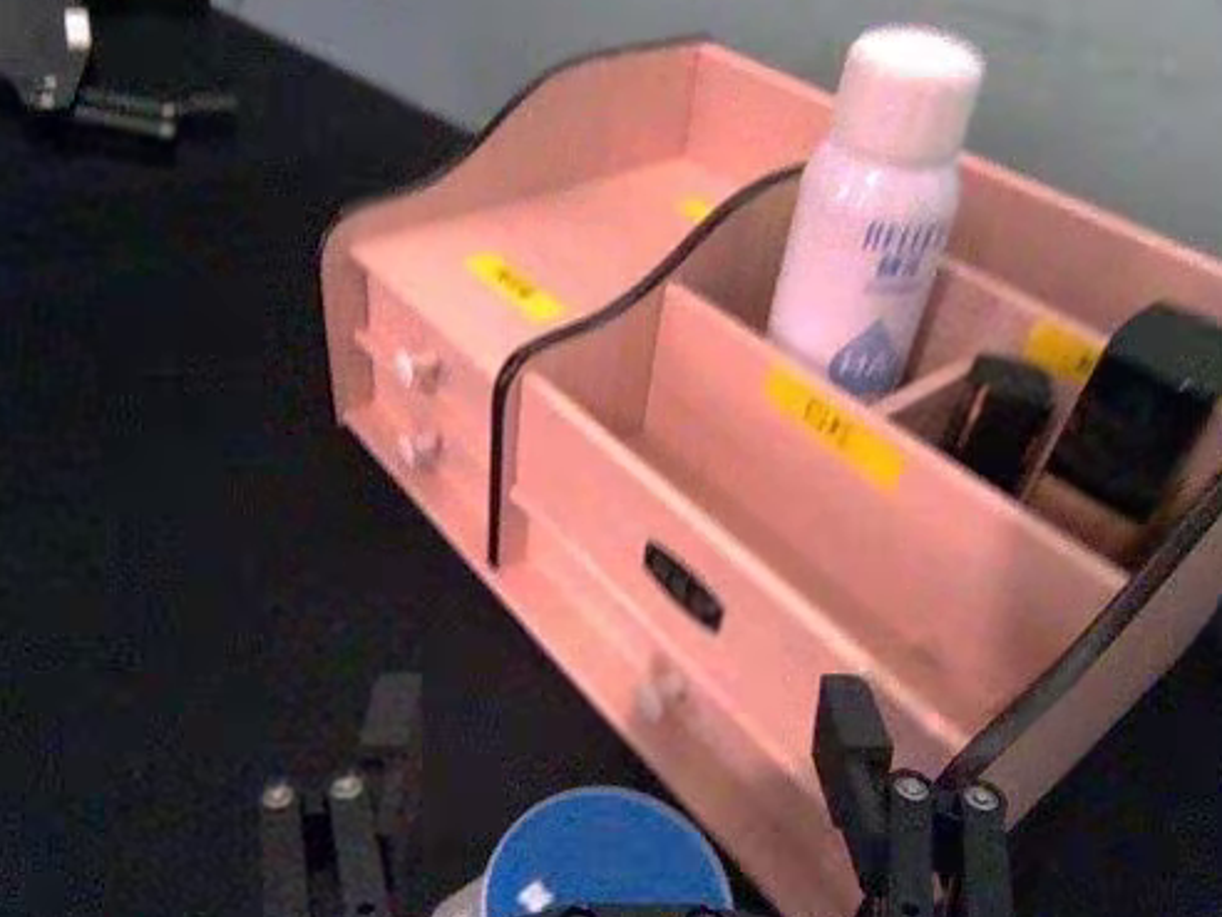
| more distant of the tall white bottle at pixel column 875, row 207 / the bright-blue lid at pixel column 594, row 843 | The tall white bottle |
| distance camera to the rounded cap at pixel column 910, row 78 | 10in |
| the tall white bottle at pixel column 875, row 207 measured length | 4in |
